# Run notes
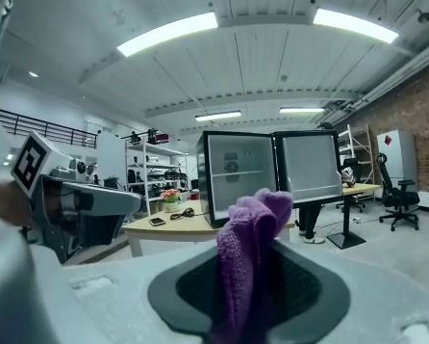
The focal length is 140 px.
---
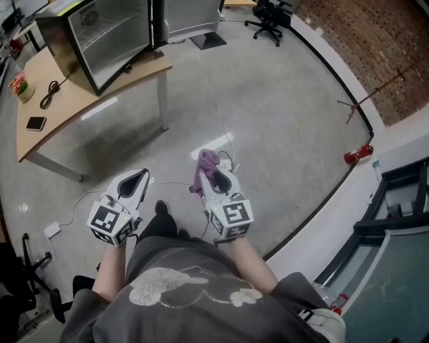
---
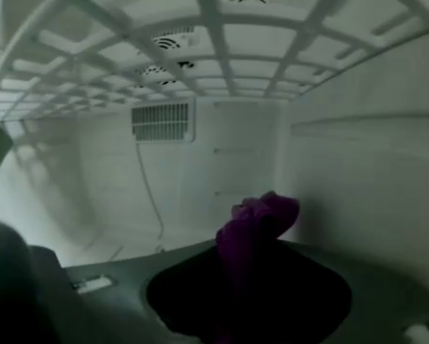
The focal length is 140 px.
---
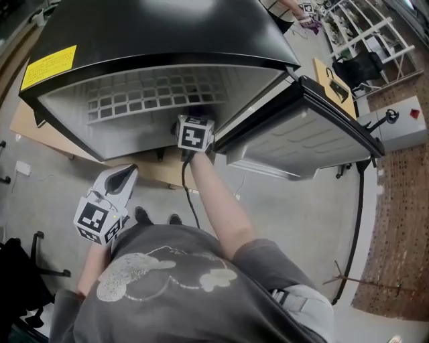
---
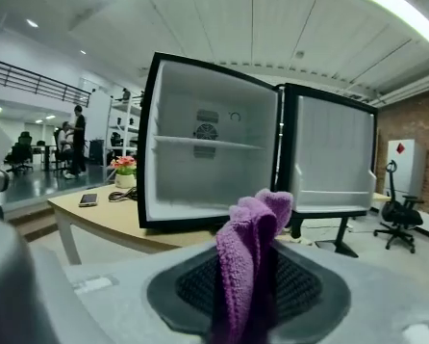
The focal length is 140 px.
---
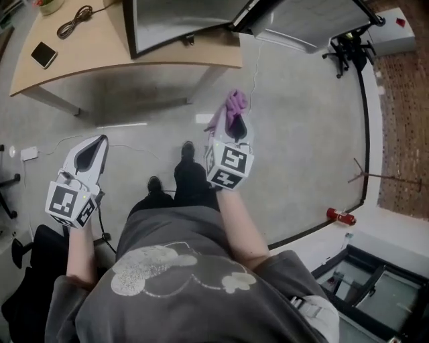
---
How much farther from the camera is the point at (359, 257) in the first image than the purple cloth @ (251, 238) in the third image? 0.83m
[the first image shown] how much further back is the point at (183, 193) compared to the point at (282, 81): about 1.92m
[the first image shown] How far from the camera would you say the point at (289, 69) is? about 2.07m
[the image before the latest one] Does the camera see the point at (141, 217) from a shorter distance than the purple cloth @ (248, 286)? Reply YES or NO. NO
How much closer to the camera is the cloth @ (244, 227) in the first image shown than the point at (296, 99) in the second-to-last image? 0.30m
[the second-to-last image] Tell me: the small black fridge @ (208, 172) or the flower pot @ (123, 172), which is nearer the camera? the small black fridge
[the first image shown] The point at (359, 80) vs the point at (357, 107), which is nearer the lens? the point at (359, 80)
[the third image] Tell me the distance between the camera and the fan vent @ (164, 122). about 0.19m
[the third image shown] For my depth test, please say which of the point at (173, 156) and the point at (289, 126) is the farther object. the point at (173, 156)
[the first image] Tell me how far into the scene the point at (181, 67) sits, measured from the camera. about 2.21m
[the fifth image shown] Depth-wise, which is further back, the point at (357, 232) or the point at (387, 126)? the point at (387, 126)
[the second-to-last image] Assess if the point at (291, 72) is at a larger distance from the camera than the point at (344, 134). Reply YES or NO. YES
